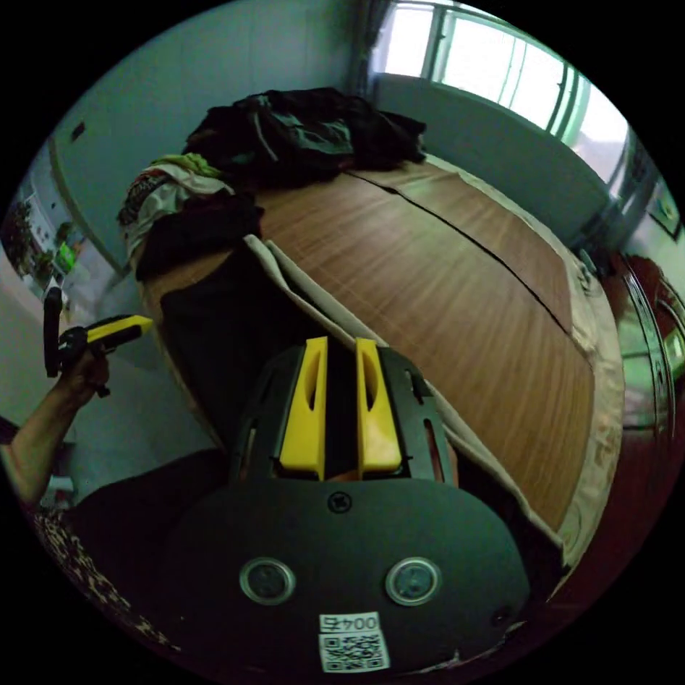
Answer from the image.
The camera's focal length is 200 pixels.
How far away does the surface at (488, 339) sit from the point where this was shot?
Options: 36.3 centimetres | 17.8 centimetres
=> 36.3 centimetres
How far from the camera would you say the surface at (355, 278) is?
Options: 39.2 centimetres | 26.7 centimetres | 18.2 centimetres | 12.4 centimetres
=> 39.2 centimetres
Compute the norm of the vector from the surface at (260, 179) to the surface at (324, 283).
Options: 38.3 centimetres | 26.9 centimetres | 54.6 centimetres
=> 54.6 centimetres
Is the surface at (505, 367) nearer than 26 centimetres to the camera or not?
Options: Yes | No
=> No
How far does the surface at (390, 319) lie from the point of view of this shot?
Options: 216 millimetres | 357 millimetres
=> 357 millimetres
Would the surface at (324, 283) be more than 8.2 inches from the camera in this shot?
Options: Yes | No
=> Yes
